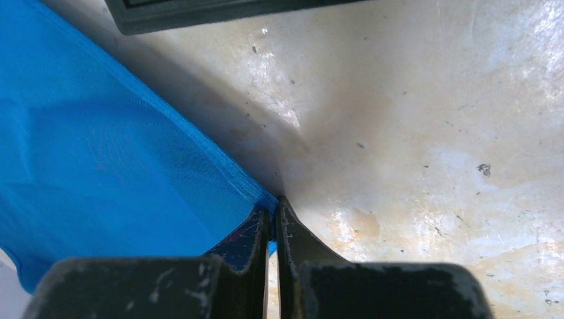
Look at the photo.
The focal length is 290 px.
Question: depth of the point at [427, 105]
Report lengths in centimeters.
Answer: ~10 cm.

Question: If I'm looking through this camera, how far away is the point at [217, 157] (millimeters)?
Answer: ~140 mm.

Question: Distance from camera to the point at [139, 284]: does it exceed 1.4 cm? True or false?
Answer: True.

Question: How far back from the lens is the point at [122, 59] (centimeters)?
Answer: ~13 cm.

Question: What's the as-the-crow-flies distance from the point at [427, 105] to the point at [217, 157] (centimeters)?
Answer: ~9 cm.

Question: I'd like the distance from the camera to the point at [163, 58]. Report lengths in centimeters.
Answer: ~12 cm.

